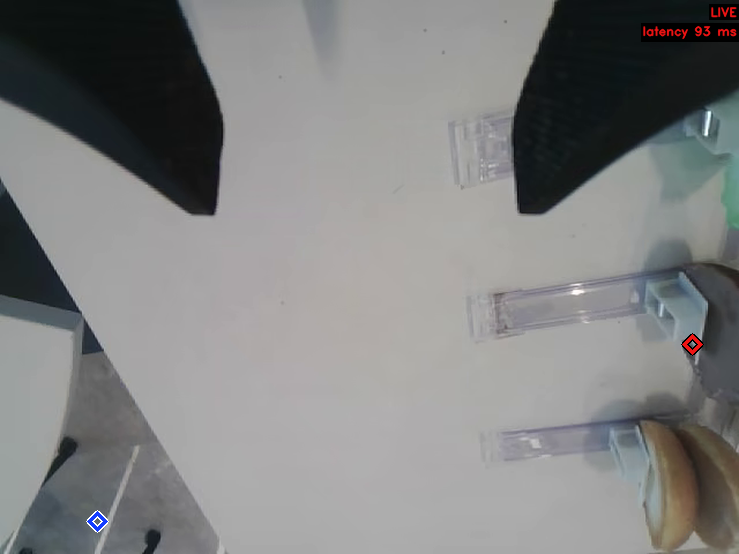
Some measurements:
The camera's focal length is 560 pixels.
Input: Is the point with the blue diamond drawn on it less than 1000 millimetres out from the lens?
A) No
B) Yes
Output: A
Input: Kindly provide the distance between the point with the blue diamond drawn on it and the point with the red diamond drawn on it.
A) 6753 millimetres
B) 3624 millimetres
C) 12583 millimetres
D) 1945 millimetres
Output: D
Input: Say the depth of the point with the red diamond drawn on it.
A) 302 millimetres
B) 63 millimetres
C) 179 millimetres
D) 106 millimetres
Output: A
